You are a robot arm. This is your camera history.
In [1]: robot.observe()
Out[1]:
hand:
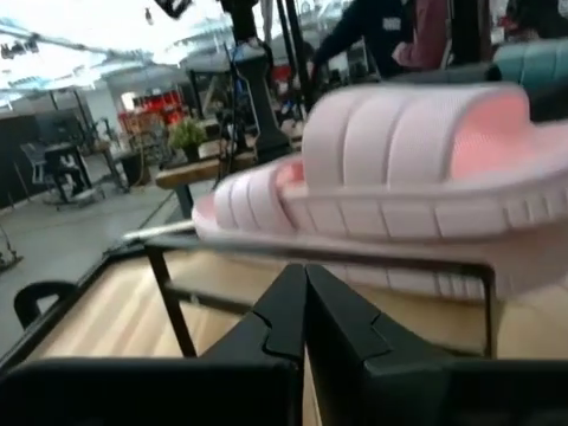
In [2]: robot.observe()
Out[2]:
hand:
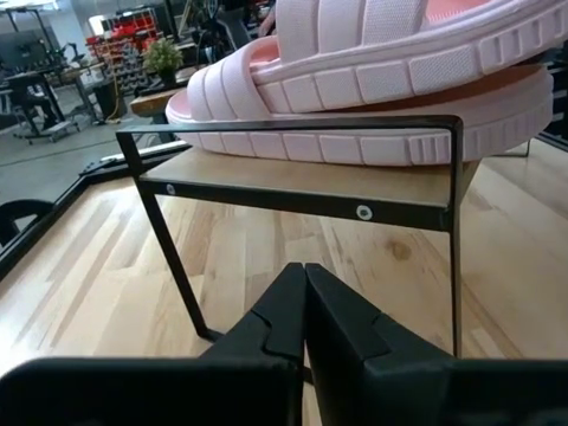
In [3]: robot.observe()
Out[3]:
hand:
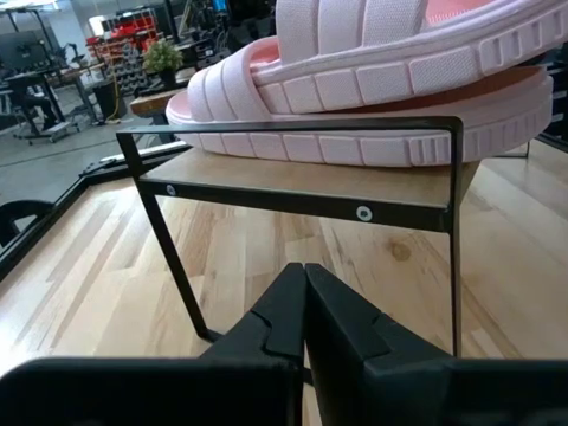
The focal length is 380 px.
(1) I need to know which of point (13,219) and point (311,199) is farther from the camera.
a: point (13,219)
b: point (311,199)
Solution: a
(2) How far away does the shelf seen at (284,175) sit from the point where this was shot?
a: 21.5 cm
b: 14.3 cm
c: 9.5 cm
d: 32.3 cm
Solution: a
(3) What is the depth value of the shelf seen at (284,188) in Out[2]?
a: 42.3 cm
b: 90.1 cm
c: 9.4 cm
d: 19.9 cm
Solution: d
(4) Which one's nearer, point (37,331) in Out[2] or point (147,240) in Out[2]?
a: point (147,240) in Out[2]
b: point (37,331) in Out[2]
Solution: b
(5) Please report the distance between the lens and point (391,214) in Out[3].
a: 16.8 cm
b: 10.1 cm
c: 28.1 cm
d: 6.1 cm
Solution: a
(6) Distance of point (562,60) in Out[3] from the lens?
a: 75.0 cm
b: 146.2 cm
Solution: a
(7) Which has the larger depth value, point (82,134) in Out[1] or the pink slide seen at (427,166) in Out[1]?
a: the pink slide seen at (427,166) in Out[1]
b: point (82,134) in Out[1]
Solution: b
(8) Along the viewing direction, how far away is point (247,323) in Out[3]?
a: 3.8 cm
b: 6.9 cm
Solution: b
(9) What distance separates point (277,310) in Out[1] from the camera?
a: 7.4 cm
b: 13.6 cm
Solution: a
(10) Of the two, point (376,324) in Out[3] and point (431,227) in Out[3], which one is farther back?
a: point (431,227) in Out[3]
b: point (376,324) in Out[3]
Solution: a
